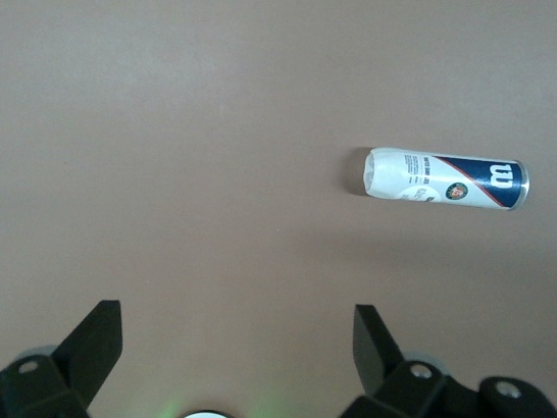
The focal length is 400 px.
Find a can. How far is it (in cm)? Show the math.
Position in the image: (397, 173)
Opposite edges: (365, 171), (528, 186)
Size in pixels = √((528 − 365)² + (186 − 171)²) = 164 px
Actual size ≈ 22.5 cm
Distance = focal length × actual size ÷ size in pixels = 400 × 22.5 ÷ 164 = 54.9 cm
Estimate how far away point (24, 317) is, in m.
0.671
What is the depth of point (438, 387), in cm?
9.8
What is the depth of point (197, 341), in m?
0.668
